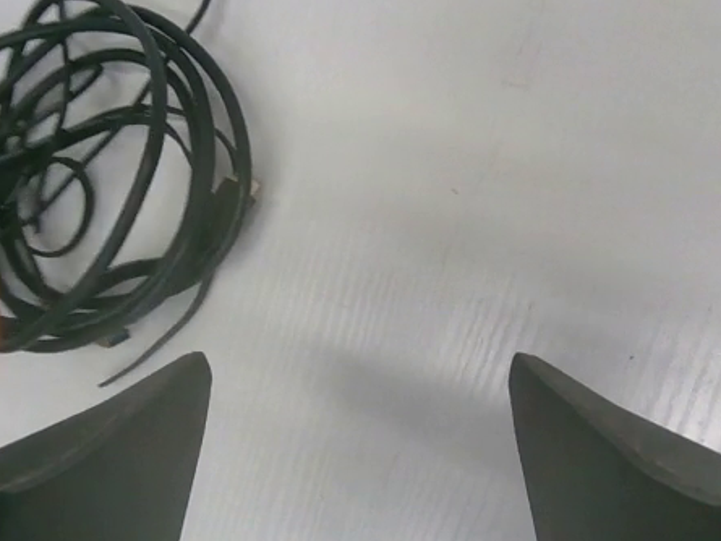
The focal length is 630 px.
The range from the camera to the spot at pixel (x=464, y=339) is twenty-two centimetres.
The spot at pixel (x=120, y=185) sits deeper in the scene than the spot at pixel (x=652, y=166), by six centimetres.
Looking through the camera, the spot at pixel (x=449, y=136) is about twenty-three centimetres away.
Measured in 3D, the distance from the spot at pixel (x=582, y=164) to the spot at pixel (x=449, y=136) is five centimetres.
